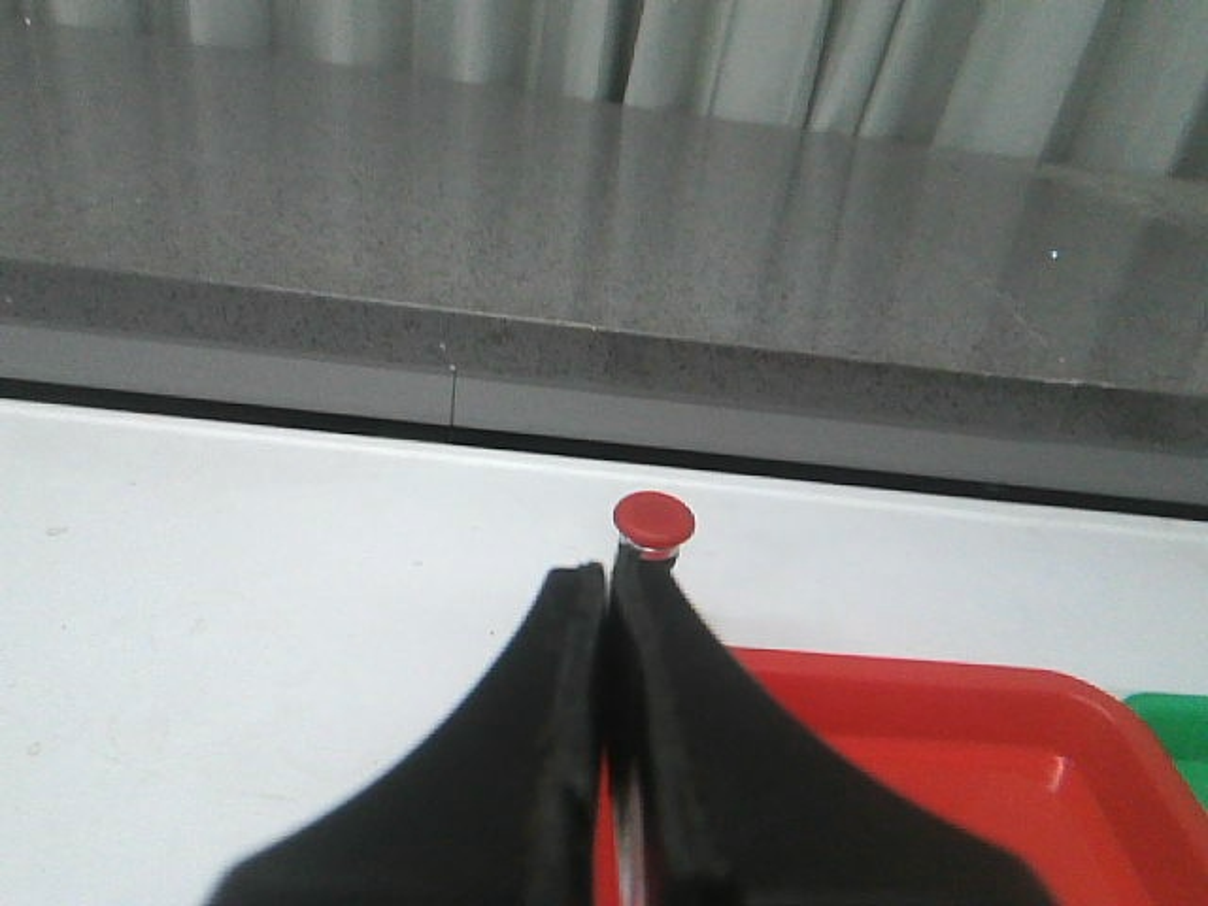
<question>With the gripper camera view in mind, would the red button be wider than 1 inch?</question>
<answer>Yep</answer>
<question>With the red button as reference, answer right or left: where is the green tray at pixel (x=1176, y=718) in the image?</question>
<answer>Right</answer>
<question>Moving the red button toward the green tray at pixel (x=1176, y=718): up or down, as seen in the picture?</question>
<answer>Down</answer>
